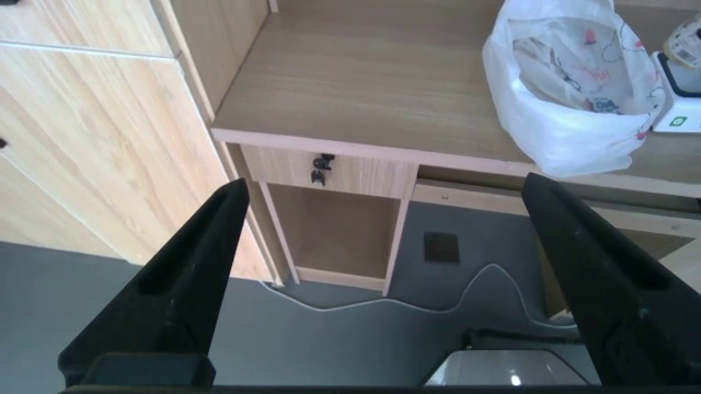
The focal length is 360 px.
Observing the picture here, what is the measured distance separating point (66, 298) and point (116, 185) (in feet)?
2.105

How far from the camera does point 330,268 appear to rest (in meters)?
1.027

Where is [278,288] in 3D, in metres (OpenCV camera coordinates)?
(-0.216, 0.257, 1.127)

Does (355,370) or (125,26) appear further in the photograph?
(355,370)

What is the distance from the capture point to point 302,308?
1095 millimetres

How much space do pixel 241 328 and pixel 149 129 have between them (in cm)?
68.8

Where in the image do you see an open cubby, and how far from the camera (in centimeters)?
(340, 235), 107.9 centimeters

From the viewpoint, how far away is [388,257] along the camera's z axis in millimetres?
963

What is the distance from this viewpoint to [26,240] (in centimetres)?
110.6

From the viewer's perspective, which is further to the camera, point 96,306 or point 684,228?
point 96,306

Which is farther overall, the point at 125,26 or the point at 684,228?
the point at 684,228

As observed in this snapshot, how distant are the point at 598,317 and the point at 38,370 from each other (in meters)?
1.345

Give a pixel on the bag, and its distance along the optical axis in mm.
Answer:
[575,78], 597 mm

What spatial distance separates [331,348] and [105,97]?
32.08 inches

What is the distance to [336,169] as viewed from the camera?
58.2 cm

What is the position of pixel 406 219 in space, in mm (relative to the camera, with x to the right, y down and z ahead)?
(201, 49, 1265)

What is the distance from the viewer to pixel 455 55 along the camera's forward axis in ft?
2.094

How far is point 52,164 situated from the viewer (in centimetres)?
69.7

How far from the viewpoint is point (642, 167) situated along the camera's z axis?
501mm
